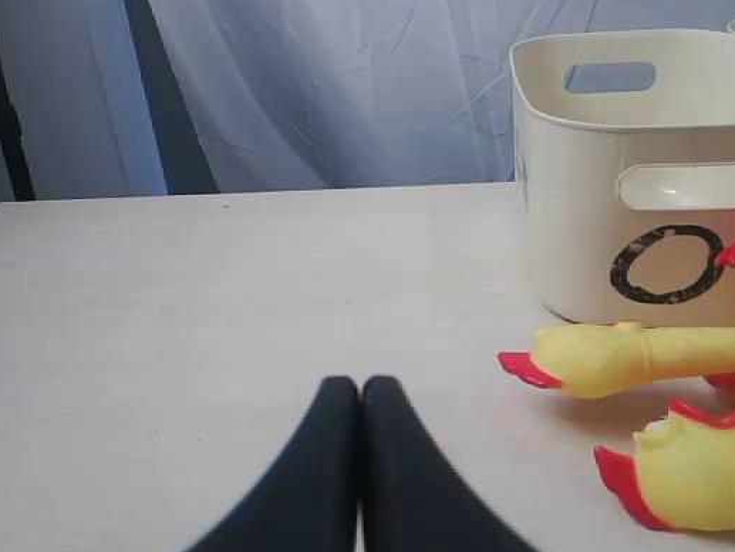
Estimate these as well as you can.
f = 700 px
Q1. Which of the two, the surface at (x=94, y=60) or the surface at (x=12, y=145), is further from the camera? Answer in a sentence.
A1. Comparing the surface at (x=12, y=145) and the surface at (x=94, y=60), the more distant object is the surface at (x=94, y=60).

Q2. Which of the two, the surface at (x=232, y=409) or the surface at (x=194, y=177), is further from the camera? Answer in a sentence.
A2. Comparing the surface at (x=194, y=177) and the surface at (x=232, y=409), the more distant object is the surface at (x=194, y=177).

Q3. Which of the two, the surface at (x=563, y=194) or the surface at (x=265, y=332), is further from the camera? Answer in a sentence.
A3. Comparing the surface at (x=265, y=332) and the surface at (x=563, y=194), the more distant object is the surface at (x=265, y=332).

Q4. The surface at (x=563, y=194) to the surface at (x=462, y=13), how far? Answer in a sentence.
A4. The distance of the surface at (x=563, y=194) from the surface at (x=462, y=13) is about 40.8cm.

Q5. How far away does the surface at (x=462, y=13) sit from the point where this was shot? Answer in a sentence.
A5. From the viewpoint of this photo, the surface at (x=462, y=13) is 76.1cm away.

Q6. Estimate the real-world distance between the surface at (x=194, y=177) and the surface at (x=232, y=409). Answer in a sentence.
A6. Measured point to point, the surface at (x=194, y=177) and the surface at (x=232, y=409) are 65.9cm apart.

